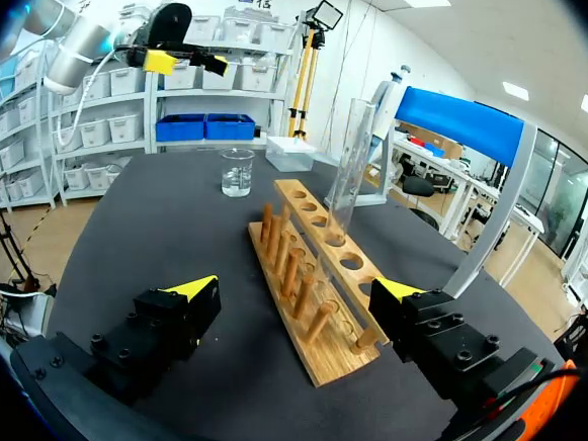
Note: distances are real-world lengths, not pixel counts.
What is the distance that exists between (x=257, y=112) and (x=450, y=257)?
2.275m

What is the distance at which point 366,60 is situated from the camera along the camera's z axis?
2.134 metres

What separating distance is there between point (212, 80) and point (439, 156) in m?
2.167

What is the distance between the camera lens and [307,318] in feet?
0.653

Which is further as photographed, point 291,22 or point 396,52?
point 396,52

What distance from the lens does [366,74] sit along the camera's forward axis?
7.429 ft

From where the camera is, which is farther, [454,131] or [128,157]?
[128,157]

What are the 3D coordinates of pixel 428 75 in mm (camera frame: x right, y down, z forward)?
(2419, -2540, 2576)

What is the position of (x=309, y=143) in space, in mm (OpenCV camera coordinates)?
(189, -963, 2537)

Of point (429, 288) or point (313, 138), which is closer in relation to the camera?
point (429, 288)

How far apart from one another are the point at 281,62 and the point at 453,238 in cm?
254.8

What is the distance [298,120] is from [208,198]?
195.1cm

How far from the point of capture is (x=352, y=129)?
5.53 inches

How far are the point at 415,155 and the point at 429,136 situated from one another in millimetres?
1436

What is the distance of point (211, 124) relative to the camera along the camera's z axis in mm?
1459

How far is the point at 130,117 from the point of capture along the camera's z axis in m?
1.205

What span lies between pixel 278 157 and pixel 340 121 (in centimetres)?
237.2

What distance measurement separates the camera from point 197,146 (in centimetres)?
179.8

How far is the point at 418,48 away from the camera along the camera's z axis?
2201mm

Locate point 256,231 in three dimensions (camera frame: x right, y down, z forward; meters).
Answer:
(-0.054, 0.016, 0.307)

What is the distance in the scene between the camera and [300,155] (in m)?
0.550

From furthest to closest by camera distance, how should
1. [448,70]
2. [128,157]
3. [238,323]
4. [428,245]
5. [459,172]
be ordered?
[448,70]
[128,157]
[459,172]
[428,245]
[238,323]

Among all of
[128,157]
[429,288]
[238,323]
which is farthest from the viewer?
[128,157]
